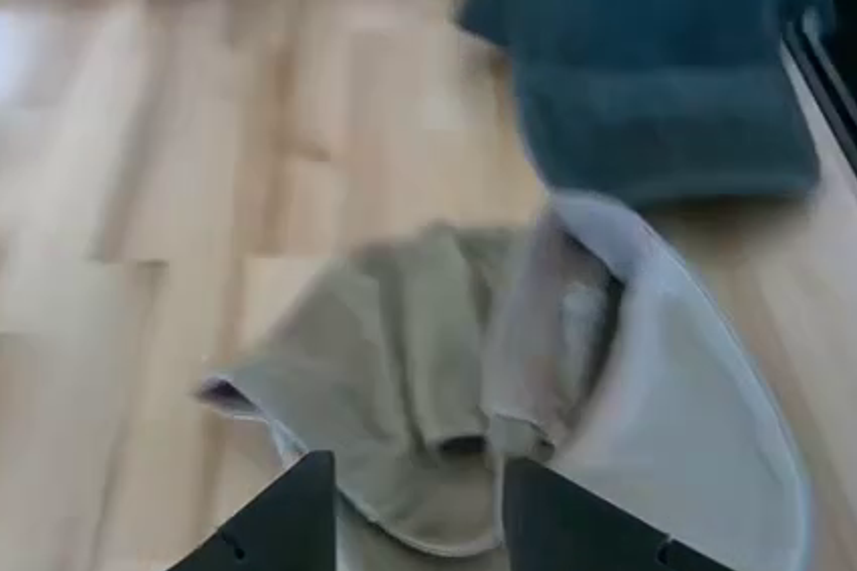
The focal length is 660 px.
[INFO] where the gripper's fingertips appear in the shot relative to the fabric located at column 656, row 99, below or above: below
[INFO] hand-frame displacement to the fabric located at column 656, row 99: right: 155 mm / up: 74 mm / forward: 309 mm
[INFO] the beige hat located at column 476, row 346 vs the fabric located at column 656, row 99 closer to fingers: beige hat
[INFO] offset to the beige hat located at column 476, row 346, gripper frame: right: 37 mm / down: 33 mm / forward: 177 mm
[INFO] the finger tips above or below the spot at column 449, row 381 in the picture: below
